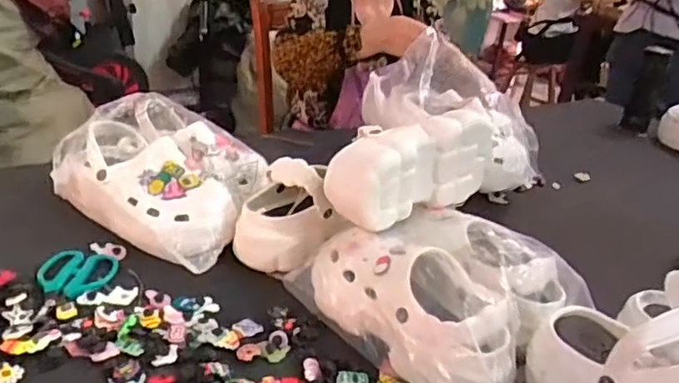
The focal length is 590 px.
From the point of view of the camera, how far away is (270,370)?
23.17 inches

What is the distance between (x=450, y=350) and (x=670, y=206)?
1.976ft

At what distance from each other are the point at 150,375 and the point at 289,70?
0.825m

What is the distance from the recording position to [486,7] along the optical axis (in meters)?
1.835

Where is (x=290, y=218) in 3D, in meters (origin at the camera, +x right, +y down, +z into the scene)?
(-0.060, 0.033, 0.728)

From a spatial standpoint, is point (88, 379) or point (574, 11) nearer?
point (88, 379)

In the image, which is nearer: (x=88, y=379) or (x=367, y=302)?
(x=88, y=379)

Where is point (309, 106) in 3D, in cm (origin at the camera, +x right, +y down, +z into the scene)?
(-7.3, -21.1, 147.0)

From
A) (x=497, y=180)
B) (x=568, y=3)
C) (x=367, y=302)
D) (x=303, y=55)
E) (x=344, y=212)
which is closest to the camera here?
(x=367, y=302)

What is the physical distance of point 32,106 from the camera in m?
2.281

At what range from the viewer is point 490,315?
547 millimetres

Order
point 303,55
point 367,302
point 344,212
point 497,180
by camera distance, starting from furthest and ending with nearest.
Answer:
1. point 303,55
2. point 497,180
3. point 344,212
4. point 367,302

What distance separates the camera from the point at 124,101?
32.98 inches

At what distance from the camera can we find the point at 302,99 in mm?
1472

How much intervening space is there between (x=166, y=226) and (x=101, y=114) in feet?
0.675

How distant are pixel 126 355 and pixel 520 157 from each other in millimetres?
633

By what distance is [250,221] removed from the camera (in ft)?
2.420

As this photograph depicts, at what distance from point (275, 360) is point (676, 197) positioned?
0.693m

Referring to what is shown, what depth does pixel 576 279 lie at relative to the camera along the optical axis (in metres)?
0.630

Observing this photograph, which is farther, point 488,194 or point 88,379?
point 488,194

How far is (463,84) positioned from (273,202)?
0.452 metres

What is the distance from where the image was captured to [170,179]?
752 millimetres

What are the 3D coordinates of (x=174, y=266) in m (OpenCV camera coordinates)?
(-0.199, 0.091, 0.715)
